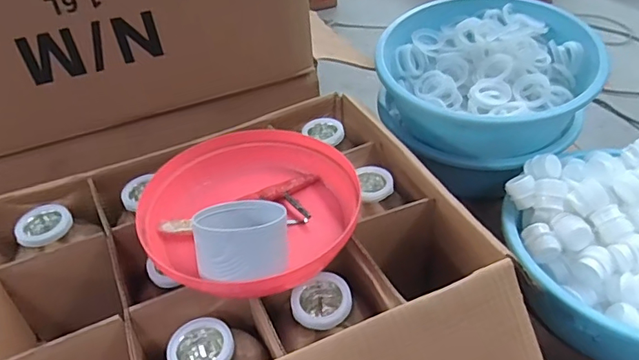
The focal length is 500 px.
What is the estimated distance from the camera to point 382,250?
0.611m

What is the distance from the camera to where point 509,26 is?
856 millimetres

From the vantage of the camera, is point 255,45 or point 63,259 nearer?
point 63,259

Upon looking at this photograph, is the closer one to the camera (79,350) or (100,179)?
(79,350)

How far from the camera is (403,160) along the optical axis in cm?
62.8

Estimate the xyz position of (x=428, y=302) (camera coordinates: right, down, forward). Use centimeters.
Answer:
(9.9, 11.2, 45.8)

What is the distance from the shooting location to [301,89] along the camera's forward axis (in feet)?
2.668

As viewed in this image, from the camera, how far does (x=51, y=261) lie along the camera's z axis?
0.561 metres

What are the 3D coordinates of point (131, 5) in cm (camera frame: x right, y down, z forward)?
(-23.4, -21.7, 63.1)

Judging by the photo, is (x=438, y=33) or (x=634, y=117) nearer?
(x=438, y=33)

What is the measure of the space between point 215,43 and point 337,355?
46.4 cm

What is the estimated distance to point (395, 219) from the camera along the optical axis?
597mm

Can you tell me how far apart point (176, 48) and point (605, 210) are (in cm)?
60.8

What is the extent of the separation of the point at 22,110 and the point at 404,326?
54.2 centimetres

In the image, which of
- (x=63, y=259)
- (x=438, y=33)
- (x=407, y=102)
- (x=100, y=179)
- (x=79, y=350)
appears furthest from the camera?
(x=438, y=33)

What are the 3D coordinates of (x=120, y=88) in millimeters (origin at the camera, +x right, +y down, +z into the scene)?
(-267, -123, 684)

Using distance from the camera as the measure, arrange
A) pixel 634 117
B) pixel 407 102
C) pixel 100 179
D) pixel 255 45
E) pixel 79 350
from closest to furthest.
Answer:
1. pixel 79 350
2. pixel 100 179
3. pixel 255 45
4. pixel 407 102
5. pixel 634 117

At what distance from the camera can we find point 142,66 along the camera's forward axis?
2.229 feet

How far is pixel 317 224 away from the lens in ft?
1.807

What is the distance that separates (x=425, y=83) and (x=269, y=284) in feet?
1.759

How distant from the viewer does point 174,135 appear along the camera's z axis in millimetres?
761

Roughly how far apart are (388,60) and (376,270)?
470mm

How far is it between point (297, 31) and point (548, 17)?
45.2 centimetres
